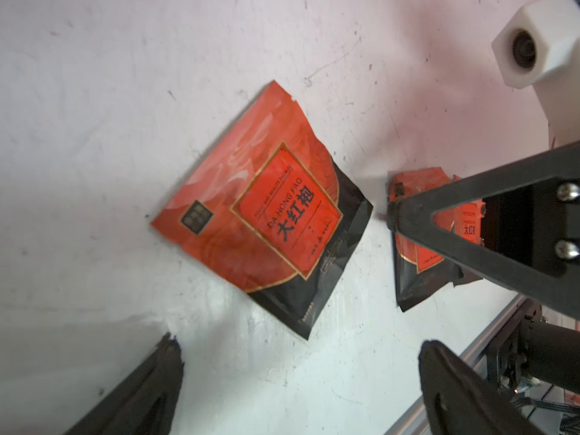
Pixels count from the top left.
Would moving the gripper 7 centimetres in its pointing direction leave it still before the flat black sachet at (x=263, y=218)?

no

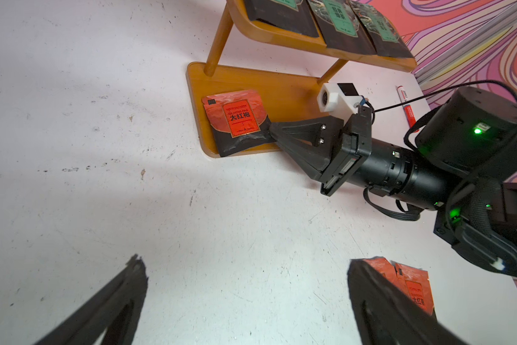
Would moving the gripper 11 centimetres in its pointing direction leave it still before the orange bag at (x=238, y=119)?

yes

